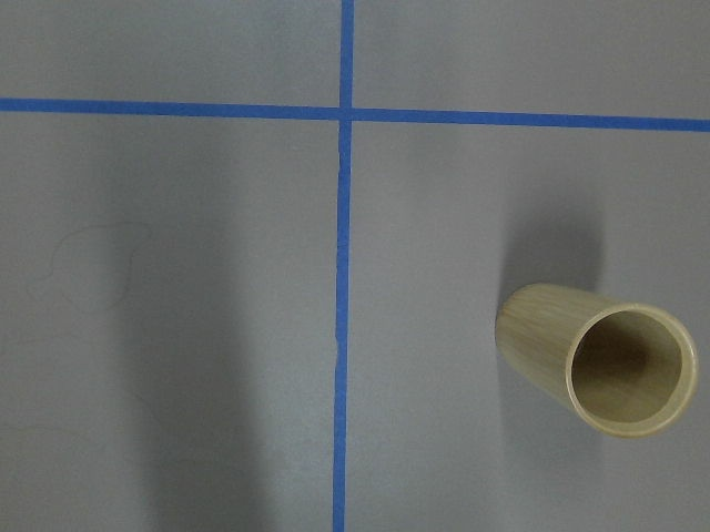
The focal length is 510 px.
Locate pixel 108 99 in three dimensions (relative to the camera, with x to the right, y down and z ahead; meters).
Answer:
(-0.191, -0.127, 0.394)

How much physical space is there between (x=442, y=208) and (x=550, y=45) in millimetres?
158

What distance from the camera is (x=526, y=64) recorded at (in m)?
0.413

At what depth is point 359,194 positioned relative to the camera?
0.411 metres

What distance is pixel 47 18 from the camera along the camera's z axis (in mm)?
387

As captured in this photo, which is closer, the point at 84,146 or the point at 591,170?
the point at 84,146

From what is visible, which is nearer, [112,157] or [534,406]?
[112,157]

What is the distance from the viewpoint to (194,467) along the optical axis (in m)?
0.414

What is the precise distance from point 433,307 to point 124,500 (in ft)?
0.964

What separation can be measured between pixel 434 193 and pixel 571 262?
0.423 ft

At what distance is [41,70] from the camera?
1.278ft

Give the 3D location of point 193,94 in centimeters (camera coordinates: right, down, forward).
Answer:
(-12.6, -13.2, 39.8)

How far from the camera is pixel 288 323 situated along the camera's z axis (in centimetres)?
41.3

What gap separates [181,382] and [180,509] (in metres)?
0.104

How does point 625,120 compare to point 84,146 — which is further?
point 625,120

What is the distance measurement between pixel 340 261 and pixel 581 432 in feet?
0.825

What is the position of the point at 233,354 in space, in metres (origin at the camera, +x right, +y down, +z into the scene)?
(-0.099, 0.072, 0.412)

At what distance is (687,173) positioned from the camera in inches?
16.81

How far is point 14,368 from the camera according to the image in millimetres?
402

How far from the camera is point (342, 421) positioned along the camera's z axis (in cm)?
42.0

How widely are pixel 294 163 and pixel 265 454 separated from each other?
0.237 metres
